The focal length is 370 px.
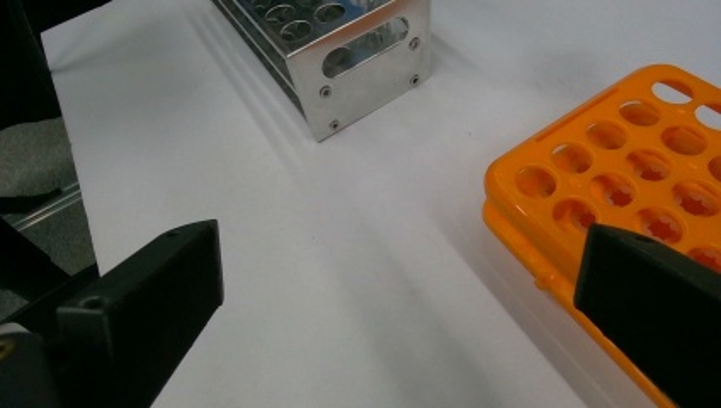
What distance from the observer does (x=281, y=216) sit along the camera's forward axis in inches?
9.54

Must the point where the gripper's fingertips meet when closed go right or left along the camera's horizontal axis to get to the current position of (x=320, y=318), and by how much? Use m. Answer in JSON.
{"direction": "left", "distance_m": 0.030}

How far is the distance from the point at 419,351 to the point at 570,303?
7.5cm

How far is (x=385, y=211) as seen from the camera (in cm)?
23.2

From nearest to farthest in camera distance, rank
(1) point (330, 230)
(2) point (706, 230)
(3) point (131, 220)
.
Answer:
(2) point (706, 230)
(1) point (330, 230)
(3) point (131, 220)

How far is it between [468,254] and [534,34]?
0.196 meters

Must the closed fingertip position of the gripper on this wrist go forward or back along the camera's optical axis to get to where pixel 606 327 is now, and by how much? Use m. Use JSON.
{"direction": "back", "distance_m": 0.029}

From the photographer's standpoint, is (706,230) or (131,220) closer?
(706,230)

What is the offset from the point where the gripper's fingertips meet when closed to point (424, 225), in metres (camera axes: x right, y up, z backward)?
(0.030, -0.004, -0.110)

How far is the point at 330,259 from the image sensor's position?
22.1 cm

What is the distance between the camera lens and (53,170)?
4.244 ft

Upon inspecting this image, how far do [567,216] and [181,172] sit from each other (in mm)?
255

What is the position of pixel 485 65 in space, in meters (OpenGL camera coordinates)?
(0.096, 0.107, -0.281)

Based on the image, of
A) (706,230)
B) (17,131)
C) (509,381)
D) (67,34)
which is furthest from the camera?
(17,131)

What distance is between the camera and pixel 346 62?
23.7 centimetres

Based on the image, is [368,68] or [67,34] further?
[67,34]

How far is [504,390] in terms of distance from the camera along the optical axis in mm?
173

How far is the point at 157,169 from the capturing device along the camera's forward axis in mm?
282

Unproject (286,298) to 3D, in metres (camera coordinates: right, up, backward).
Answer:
(-0.042, -0.054, -0.214)

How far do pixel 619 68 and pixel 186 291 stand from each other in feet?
1.007

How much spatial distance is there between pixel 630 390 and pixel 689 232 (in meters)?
0.075

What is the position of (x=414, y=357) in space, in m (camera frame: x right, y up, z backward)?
(0.028, -0.077, -0.186)

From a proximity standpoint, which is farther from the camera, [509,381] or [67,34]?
[67,34]

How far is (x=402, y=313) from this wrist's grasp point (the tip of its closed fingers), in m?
0.101

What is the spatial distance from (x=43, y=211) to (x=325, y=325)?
1.400 m

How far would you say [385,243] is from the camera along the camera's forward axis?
0.724 ft

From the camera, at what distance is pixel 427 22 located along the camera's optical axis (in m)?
0.243
